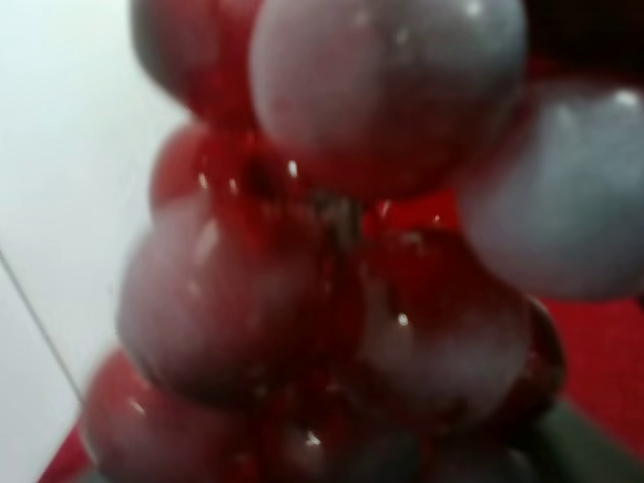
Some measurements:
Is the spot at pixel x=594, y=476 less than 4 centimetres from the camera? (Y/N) N
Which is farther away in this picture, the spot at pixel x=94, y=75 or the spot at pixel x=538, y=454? the spot at pixel x=94, y=75
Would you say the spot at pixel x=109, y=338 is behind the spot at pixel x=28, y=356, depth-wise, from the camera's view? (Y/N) Y
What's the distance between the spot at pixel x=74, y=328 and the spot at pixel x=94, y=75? 21.1 centimetres
